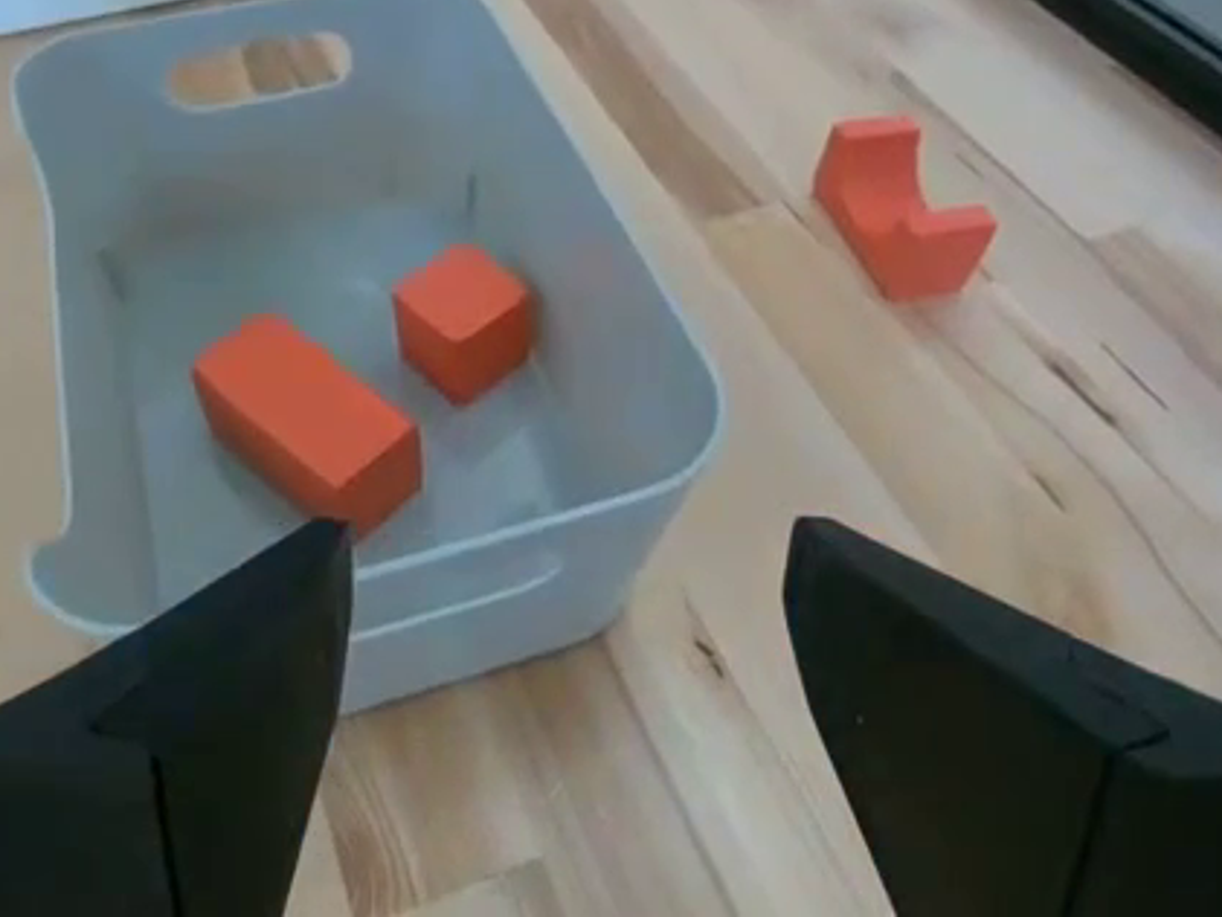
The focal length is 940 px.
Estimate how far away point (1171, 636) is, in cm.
24.4
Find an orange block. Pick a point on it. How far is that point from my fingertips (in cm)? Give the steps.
Where the fingertips would meet: at (577, 559), depth: about 10.9 cm
Orange block: at (294, 413), depth: about 24.5 cm
Forward = object depth - fingertip depth = 24.5 - 10.9 = 13.6 cm
Right of the fingertips: about -6.0 cm
Down from the fingertips: about -1.5 cm
Distance = sqrt(forward^2 + right^2 + down^2) = sqrt(13.6^2 + (-6.0)^2 + (-1.5)^2) = 14.9 cm
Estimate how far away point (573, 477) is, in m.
0.267
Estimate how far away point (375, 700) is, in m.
0.225
